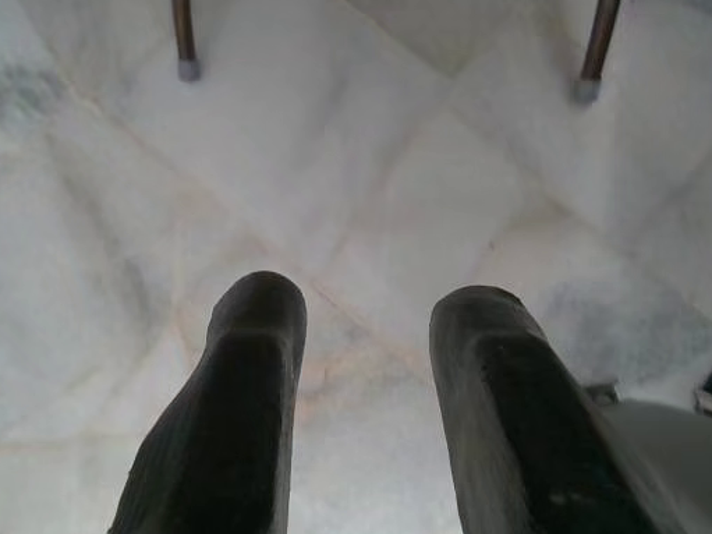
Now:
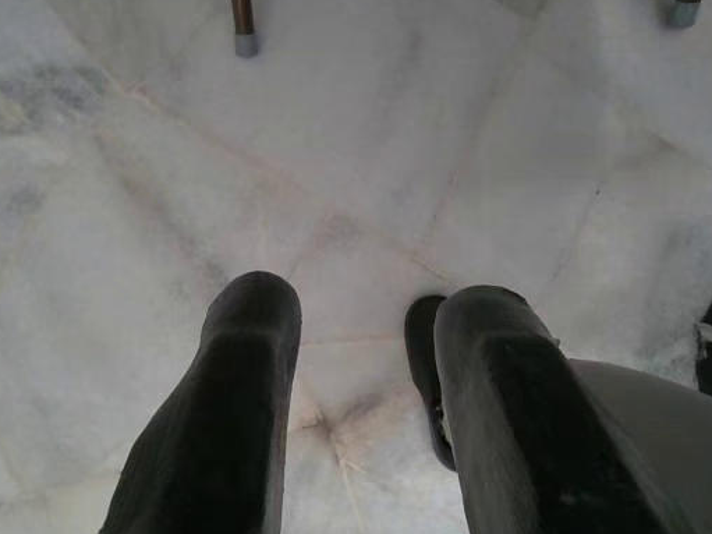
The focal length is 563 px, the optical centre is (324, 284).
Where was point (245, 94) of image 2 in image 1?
[183, 114]
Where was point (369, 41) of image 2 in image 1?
[300, 80]
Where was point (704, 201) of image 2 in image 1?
[592, 268]
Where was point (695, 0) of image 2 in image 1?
[594, 77]
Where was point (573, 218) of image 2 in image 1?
[466, 267]
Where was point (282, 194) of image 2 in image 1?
[201, 209]
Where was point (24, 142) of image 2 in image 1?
out of view
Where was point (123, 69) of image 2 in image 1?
[80, 78]
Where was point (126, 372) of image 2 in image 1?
[39, 353]
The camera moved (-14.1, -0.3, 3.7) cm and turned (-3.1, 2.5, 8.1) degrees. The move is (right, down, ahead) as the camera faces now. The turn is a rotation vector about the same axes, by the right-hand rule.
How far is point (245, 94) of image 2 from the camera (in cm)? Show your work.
Match in image 1: (183, 114)
Lens distortion: small
Without the rotation = (183, 114) rotated by (3.1, -2.5, -8.1) degrees = (128, 102)
Parallax in x = 128 - 245 = -117 px
Pixels from centre = 128 - 324 = -196 px
Depth = (focal length · move right - pixels from centre · move ahead) / parallax = (563 · (-14.1) - (-196) · 3.7) / (-117) = (-7938.3 - (-725.2)) / (-117) = -7213.1 / (-117) = 61.7 cm
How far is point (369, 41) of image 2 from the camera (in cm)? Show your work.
Match in image 1: (300, 80)
Lens distortion: small
Without the rotation = (300, 80) rotated by (3.1, -2.5, -8.1) degrees = (243, 51)
Parallax in x = 243 - 369 = -126 px
Pixels from centre = 243 - 324 = -81 px
Depth = (focal length · move right - pixels from centre · move ahead) / parallax = (563 · (-14.1) - (-81) · 3.7) / (-126) = (-7938.3 - (-299.7)) / (-126) = -7638.6 / (-126) = 60.6 cm
